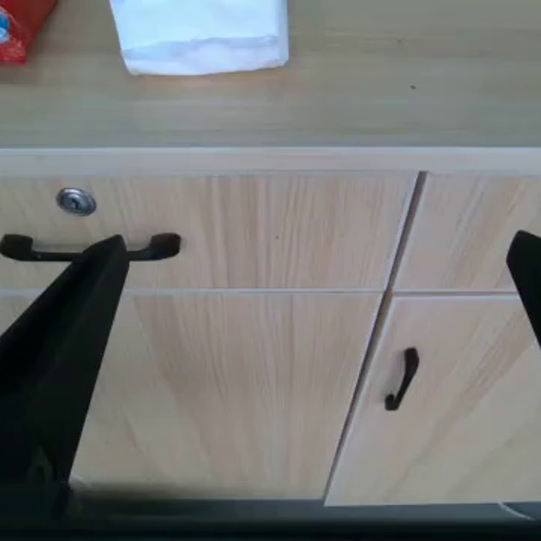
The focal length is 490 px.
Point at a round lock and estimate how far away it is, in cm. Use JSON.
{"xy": [75, 202], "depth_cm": 33.2}
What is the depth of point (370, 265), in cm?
41.9
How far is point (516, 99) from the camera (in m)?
0.340
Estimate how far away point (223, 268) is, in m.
0.408
